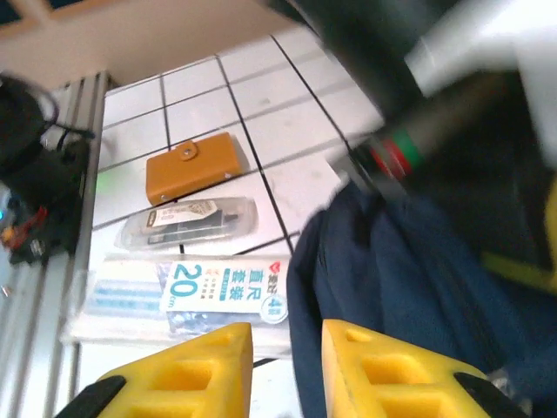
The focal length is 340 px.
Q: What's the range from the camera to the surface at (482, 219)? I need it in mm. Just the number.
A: 120
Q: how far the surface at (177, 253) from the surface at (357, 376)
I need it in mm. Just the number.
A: 292
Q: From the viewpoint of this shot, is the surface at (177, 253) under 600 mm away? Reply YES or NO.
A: YES
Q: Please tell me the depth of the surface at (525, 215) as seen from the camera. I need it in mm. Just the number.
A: 101
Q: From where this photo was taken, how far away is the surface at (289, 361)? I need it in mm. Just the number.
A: 250
